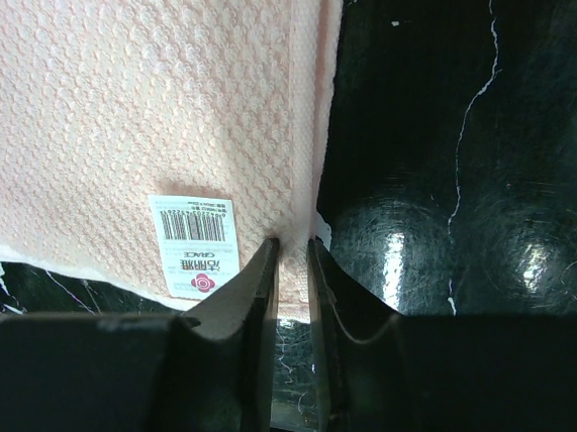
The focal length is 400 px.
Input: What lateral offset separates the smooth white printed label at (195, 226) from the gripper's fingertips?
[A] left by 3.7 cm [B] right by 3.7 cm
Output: [A] left by 3.7 cm
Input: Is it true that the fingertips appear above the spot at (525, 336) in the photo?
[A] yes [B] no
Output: [A] yes
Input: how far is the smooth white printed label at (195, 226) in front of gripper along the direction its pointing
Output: 0.7 cm
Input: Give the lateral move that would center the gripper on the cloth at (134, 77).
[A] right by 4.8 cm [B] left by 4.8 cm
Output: [B] left by 4.8 cm
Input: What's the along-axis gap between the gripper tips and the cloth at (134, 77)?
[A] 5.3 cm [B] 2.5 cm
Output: [B] 2.5 cm
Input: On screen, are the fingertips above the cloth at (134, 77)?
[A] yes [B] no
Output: [B] no
